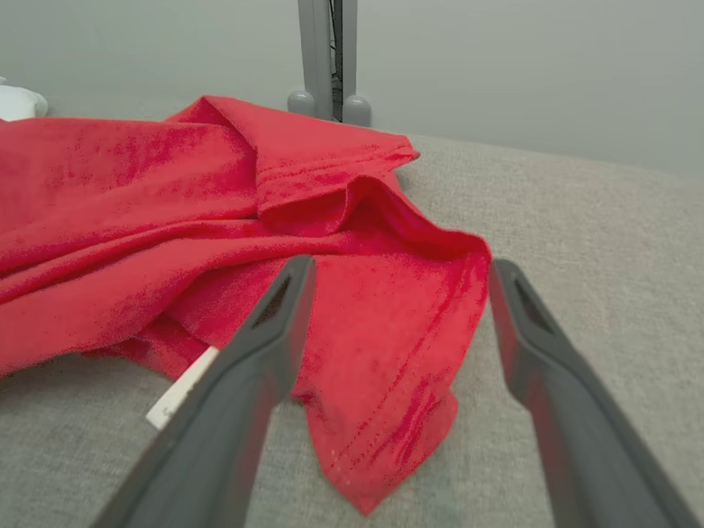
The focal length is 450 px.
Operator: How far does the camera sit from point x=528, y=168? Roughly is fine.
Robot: 29 centimetres
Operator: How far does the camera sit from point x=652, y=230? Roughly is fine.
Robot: 24 centimetres
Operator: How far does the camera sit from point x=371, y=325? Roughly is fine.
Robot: 16 centimetres
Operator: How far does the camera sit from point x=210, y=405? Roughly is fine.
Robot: 7 centimetres
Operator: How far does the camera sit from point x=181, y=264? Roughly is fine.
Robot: 16 centimetres
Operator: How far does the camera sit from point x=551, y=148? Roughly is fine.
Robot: 59 centimetres
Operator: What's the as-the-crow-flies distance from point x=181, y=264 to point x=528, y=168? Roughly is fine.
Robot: 23 centimetres
